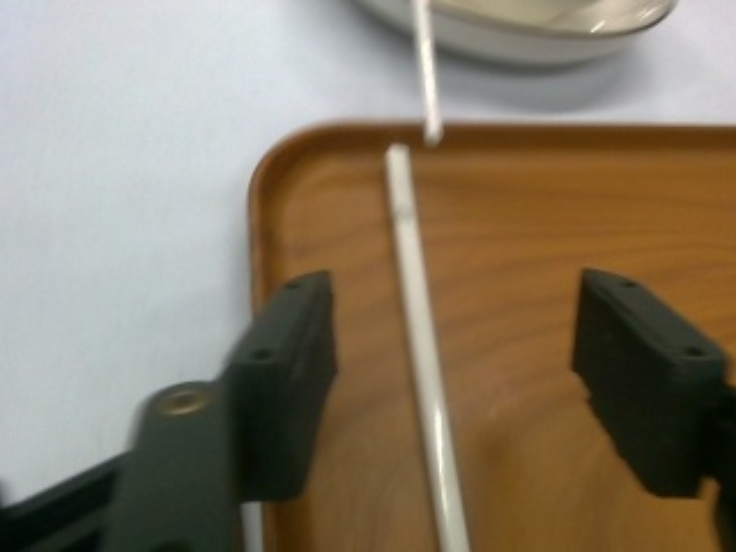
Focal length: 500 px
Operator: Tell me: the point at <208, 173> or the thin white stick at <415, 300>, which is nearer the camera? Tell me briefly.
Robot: The thin white stick at <415, 300>, I think.
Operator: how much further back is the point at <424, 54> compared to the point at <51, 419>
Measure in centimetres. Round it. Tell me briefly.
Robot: Just about 7 cm.
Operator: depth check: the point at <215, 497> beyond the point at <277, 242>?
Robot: no
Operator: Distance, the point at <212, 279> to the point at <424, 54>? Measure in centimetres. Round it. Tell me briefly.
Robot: Just about 12 cm.
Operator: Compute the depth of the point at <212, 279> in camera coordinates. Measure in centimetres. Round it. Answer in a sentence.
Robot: The depth is 14 cm.
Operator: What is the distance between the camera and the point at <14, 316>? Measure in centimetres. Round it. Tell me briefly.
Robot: Roughly 13 cm.
